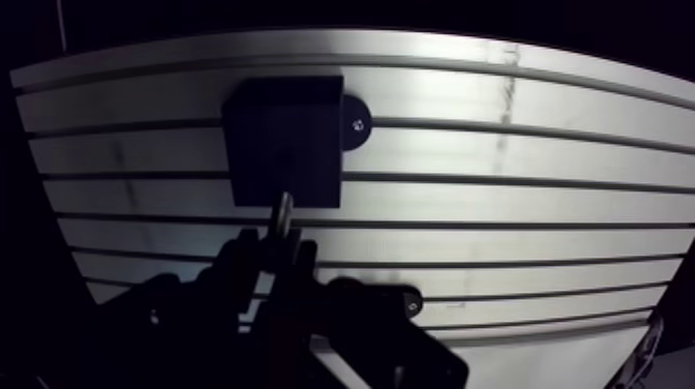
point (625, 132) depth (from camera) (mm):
301
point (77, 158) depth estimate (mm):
330
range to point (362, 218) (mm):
360
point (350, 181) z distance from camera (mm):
341
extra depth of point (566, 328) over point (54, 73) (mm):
171
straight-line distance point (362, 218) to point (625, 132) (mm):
268
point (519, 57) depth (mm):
274
